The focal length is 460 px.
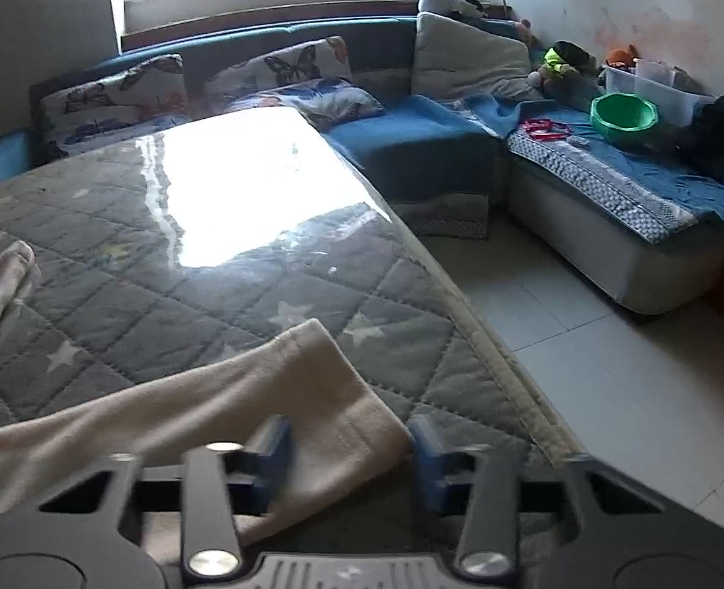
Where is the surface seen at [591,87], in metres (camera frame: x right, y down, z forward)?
(0.965, -0.875, 1.650)

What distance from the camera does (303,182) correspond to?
367 mm

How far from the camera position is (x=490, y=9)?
2115mm

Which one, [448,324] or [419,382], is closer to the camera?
[419,382]

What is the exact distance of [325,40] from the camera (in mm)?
1740

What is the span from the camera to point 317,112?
1596 millimetres

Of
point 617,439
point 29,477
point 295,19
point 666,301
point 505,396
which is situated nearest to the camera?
point 29,477

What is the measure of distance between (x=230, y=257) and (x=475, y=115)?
5.207ft

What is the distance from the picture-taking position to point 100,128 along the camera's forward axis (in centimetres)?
148.0

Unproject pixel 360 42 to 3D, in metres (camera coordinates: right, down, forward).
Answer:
(-0.002, -1.104, 1.835)

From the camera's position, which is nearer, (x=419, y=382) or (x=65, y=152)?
(x=419, y=382)

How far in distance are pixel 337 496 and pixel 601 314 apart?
1.336 metres

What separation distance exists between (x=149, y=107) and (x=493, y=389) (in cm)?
178.1

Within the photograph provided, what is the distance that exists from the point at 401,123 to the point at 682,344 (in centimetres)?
119.1

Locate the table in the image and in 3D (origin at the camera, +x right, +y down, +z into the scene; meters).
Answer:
(237, 271), at (-0.073, -0.014, 0.267)

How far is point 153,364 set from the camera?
0.207 m

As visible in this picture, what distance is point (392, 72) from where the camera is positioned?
1.929 metres

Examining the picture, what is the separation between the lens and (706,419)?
91.6 cm
